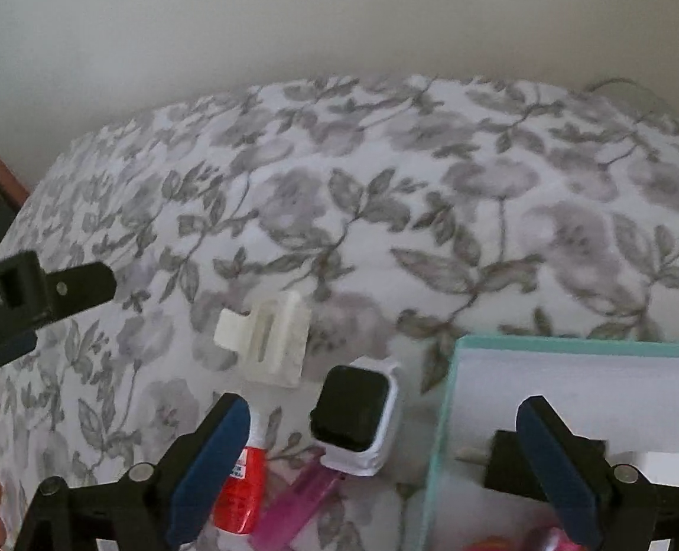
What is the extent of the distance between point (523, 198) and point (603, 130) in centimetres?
13.3

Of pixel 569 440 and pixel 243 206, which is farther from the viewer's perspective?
pixel 243 206

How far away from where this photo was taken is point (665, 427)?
0.13 meters

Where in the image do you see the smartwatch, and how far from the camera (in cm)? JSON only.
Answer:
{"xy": [353, 417], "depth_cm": 14.5}

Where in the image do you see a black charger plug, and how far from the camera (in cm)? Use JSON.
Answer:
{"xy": [503, 461], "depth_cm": 12.2}

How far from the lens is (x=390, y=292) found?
22.0 cm

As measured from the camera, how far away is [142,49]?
1.419 ft

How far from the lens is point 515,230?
21.7cm

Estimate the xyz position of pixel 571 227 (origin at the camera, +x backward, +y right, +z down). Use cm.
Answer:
(-20.7, 15.4, -3.4)

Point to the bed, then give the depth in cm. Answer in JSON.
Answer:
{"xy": [432, 209], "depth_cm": 24.4}

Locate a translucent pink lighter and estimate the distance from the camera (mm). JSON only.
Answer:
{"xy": [292, 510], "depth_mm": 161}

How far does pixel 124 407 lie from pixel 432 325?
23.3 centimetres

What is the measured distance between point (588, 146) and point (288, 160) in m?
0.26

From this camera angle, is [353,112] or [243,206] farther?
[353,112]

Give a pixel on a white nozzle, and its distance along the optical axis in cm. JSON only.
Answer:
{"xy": [241, 486], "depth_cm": 16.6}

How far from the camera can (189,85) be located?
0.48m

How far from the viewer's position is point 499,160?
0.828ft

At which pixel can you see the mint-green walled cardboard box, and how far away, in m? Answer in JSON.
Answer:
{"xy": [640, 349], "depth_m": 0.135}

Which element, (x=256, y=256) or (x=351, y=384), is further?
(x=256, y=256)

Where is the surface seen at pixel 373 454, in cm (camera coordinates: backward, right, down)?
(-13.7, 1.3, 7.4)

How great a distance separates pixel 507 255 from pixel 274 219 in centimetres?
17.3

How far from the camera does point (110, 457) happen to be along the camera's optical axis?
0.21m

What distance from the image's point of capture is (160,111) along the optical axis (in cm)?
49.5
